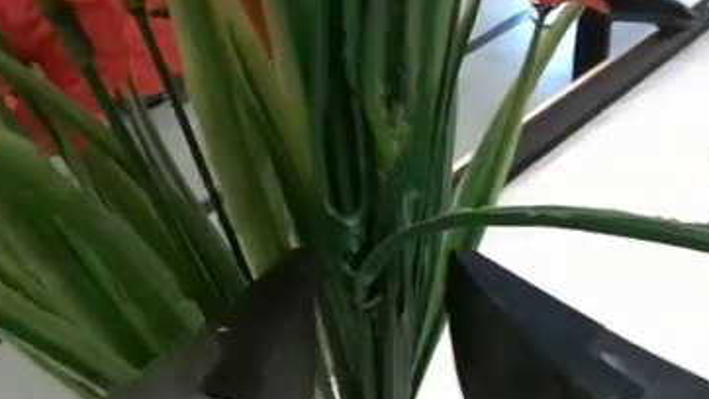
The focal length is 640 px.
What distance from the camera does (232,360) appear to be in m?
0.067

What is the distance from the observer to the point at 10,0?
101mm

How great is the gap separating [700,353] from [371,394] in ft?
0.803

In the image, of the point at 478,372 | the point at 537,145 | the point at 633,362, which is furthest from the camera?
the point at 537,145

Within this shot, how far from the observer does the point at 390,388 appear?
0.396ft

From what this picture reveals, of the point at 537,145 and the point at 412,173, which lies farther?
the point at 537,145

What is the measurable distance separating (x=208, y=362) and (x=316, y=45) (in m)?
0.051

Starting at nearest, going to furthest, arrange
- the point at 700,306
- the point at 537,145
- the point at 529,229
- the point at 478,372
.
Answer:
the point at 478,372 → the point at 700,306 → the point at 529,229 → the point at 537,145

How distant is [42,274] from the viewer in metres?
0.109

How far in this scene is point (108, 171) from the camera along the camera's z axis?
111mm

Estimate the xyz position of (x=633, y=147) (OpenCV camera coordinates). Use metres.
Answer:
(0.192, -0.036, 0.446)

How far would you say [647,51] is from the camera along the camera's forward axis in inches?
21.10

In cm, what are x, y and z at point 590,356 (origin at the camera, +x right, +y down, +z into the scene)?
(2.5, 1.7, 6.9)

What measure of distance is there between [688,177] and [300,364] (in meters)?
0.397

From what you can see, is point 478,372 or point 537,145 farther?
point 537,145

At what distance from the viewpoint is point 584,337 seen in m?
0.074

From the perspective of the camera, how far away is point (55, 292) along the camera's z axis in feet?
0.362

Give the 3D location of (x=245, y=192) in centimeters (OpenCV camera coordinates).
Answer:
(-1.9, -0.1, 10.7)

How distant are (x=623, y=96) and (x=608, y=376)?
48.4cm

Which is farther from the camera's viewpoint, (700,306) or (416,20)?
(700,306)

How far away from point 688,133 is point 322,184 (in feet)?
1.380

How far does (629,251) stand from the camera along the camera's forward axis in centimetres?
36.5
